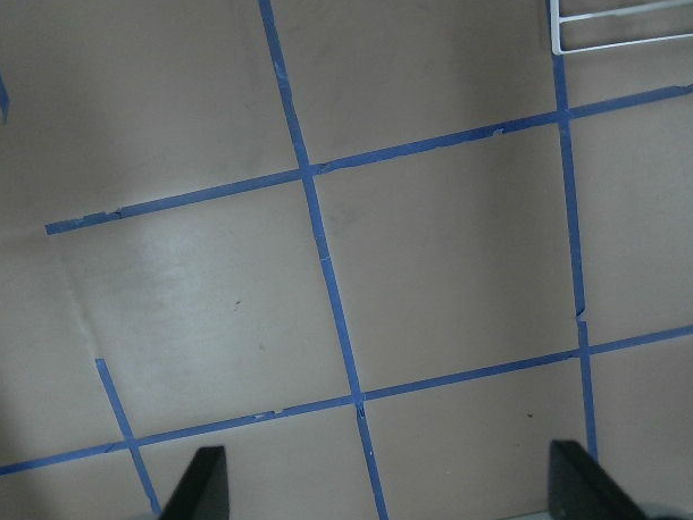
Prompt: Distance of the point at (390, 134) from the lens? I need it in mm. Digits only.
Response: 479

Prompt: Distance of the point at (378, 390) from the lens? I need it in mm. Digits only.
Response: 552

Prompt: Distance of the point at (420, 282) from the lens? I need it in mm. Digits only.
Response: 520

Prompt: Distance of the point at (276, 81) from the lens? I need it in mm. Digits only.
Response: 464

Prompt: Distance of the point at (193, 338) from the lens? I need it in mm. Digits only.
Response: 531

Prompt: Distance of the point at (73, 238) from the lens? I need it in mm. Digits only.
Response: 499

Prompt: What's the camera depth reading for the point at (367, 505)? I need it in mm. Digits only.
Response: 594

